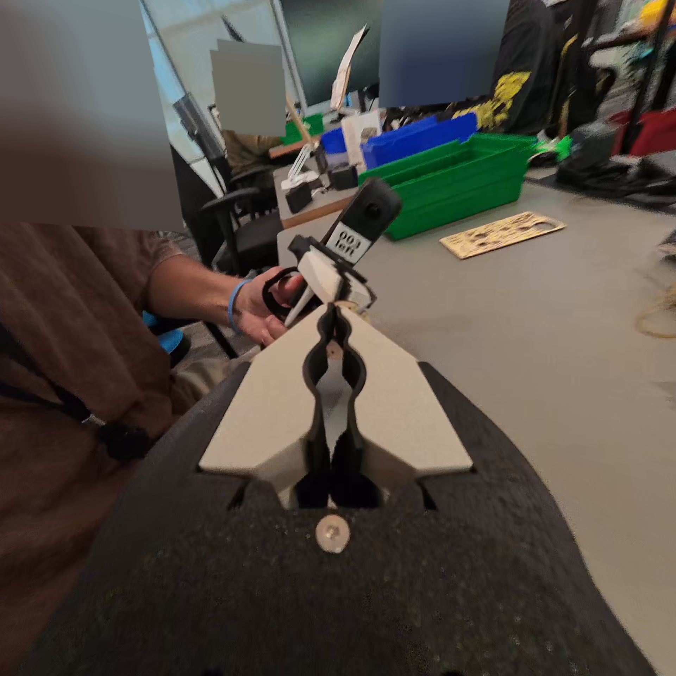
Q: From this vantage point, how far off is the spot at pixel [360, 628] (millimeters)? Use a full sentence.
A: The distance from the camera to the spot at pixel [360, 628] is 40 mm.
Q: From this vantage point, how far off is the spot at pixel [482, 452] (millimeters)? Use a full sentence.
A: The distance from the camera to the spot at pixel [482, 452] is 67 mm.
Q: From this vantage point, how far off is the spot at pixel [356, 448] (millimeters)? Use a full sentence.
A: The distance from the camera to the spot at pixel [356, 448] is 71 mm.
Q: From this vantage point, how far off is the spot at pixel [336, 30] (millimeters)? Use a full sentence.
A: The distance from the camera to the spot at pixel [336, 30] is 2898 mm.
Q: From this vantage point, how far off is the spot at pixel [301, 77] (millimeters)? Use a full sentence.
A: The distance from the camera to the spot at pixel [301, 77] is 3060 mm.
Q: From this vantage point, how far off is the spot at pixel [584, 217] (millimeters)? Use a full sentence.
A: The distance from the camera to the spot at pixel [584, 217] is 460 mm.
